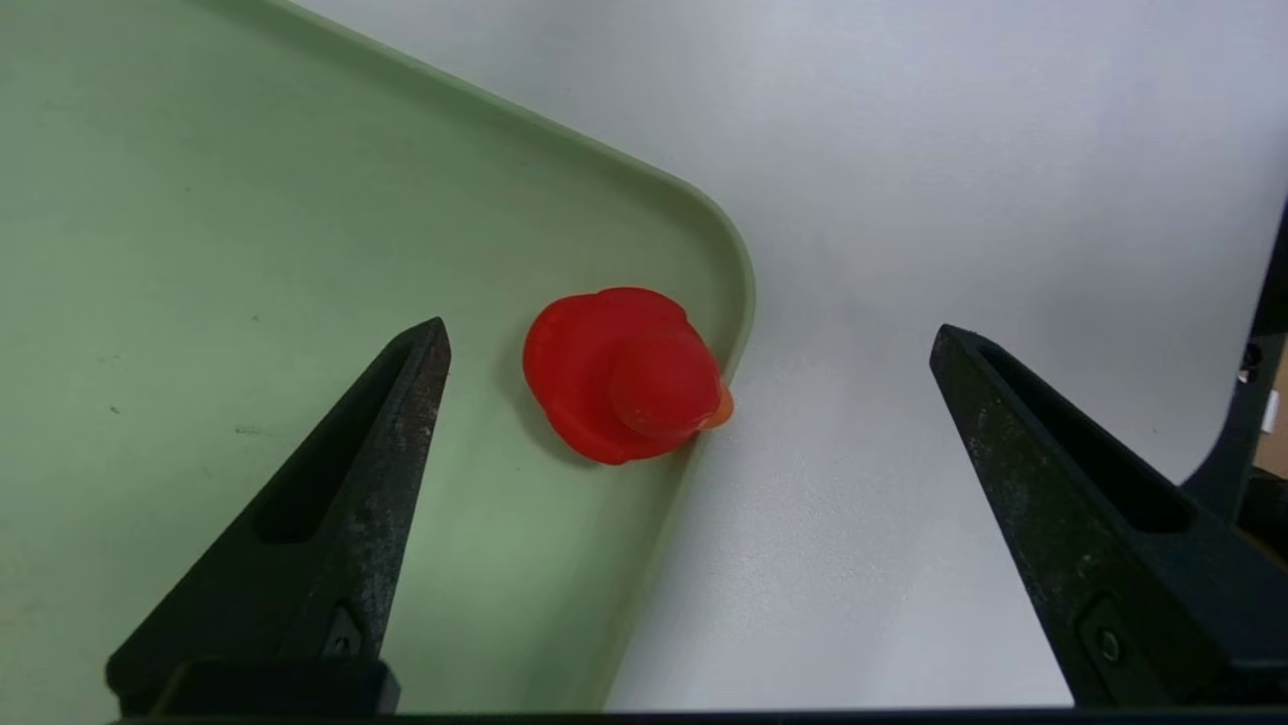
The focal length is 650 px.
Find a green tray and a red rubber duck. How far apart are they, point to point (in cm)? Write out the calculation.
Green tray: pixel (279, 194), depth: about 18.0 cm
Red rubber duck: pixel (619, 360), depth: about 15.6 cm
Difference across the image: about 10.7 cm
Depth difference = 18.0 - 15.6 = 2.4 cm
Straight-line distance = sqrt(difference across the image^2 + depth difference^2) = sqrt(10.7^2 + 2.4^2) = 11.0 cm
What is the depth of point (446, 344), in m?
0.119
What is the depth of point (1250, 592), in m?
0.068
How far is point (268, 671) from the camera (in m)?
0.058
